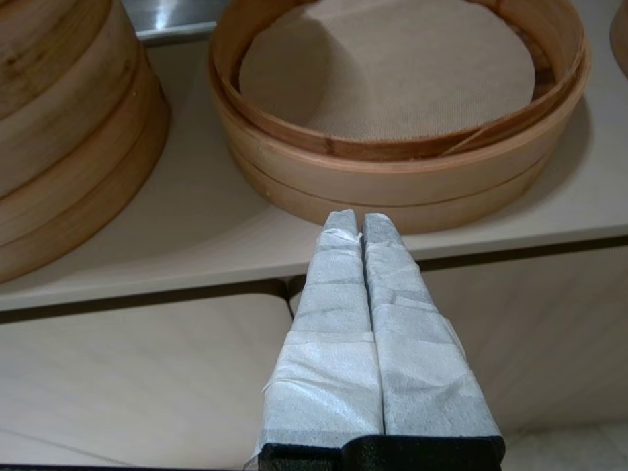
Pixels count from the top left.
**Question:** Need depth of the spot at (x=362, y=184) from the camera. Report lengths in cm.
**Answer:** Estimated at 27.7 centimeters.

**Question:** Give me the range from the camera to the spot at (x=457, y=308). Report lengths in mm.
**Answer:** I'd estimate 366 millimeters.

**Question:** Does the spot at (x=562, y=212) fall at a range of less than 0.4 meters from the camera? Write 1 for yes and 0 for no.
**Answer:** 1

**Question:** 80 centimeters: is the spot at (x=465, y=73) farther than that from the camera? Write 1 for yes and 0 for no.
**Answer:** 0

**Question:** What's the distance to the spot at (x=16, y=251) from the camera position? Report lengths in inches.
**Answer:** About 11.6 inches from the camera.

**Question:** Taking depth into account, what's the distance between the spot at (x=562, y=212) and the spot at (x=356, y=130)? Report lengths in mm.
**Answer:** My estimate is 155 millimeters.

